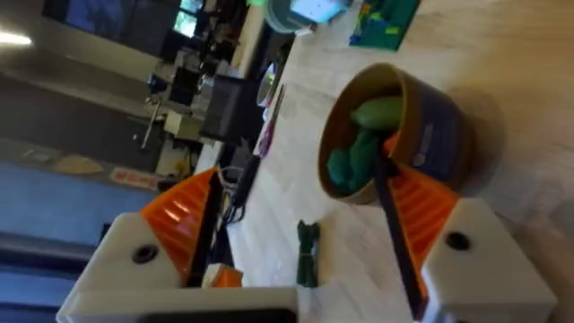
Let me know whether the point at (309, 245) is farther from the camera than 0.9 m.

Nope.

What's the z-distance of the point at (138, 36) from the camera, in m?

5.230

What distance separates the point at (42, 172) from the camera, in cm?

345.7

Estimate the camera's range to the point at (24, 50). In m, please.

4.871

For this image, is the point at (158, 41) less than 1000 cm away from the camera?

Yep.

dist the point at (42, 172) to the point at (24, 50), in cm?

261.3

